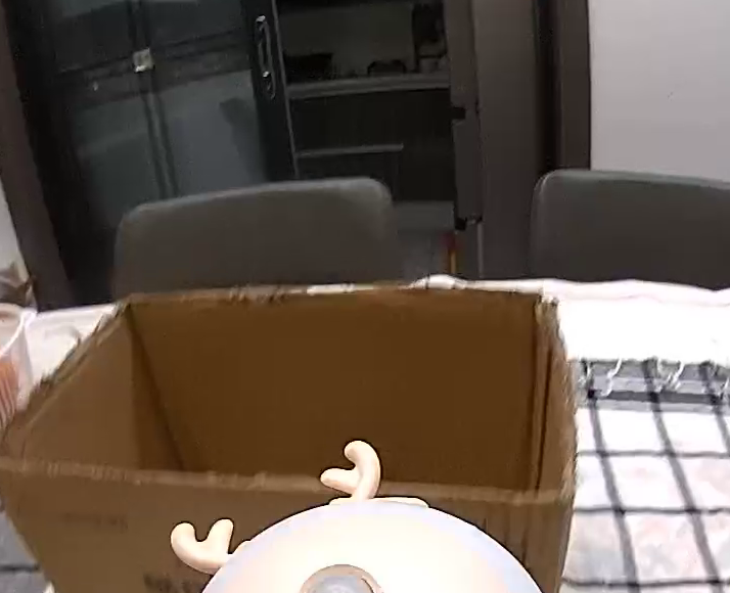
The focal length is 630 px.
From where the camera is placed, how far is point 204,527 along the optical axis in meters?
0.203

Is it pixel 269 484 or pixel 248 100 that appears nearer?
pixel 269 484

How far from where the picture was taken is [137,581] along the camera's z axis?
0.229m

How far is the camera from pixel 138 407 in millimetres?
345

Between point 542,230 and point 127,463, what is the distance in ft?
1.851

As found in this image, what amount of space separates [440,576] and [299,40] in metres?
3.761

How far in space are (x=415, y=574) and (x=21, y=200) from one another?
74.54 inches

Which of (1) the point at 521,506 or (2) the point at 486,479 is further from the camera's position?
(2) the point at 486,479

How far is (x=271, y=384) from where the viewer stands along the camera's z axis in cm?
34.8

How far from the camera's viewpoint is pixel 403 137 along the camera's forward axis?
339.4cm

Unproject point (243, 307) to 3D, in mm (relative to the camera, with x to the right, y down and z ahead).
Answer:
(-64, 4, 332)

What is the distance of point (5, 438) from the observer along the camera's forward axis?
23.4 cm

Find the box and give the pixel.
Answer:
(297,462)

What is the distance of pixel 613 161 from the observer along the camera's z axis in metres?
1.406

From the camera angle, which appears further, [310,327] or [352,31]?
[352,31]

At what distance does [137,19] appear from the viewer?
59.28 inches

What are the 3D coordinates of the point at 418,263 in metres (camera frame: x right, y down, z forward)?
(0.238, -0.153, 2.840)
